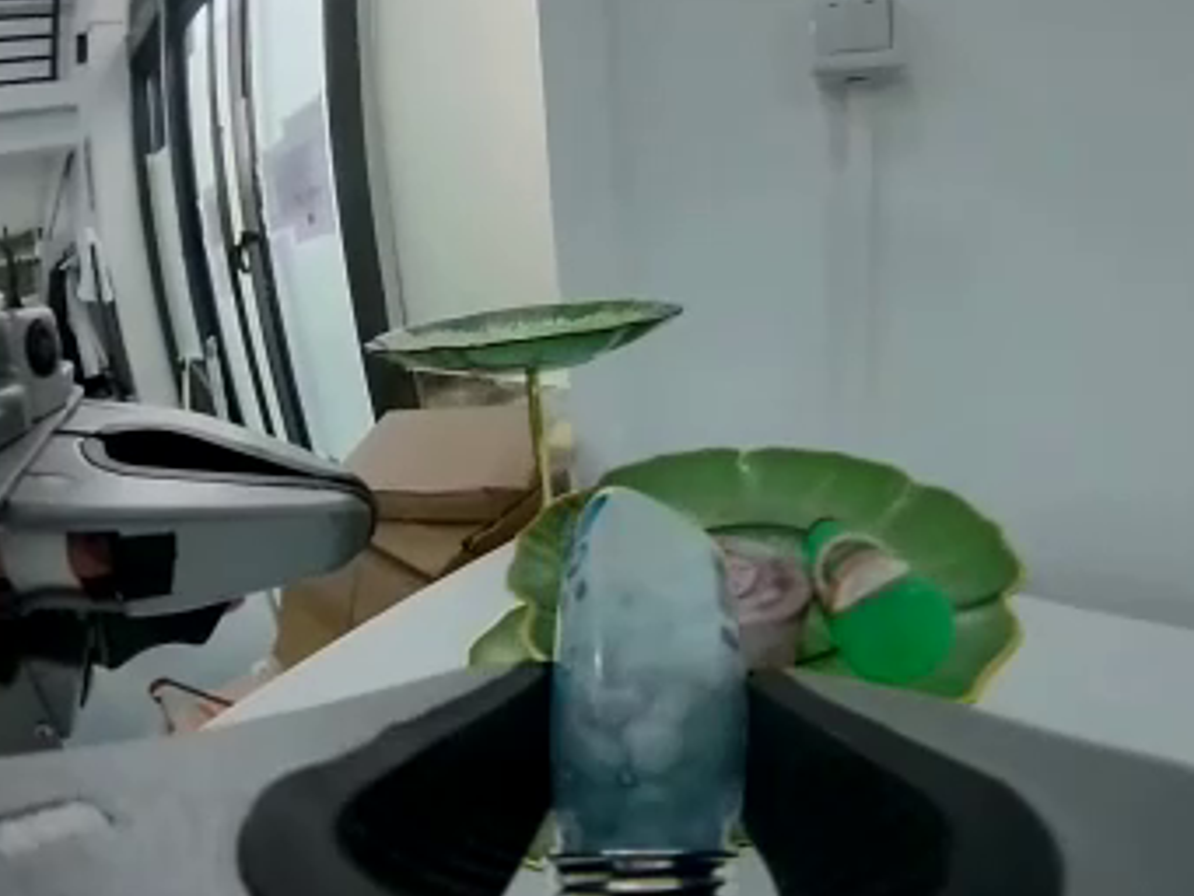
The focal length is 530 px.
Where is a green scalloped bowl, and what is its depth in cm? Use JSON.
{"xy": [530, 341], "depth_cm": 23.6}
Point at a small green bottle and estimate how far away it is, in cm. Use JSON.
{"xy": [887, 614], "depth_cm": 14.2}
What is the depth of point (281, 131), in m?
1.471
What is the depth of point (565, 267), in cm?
65.3
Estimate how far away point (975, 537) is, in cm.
19.6
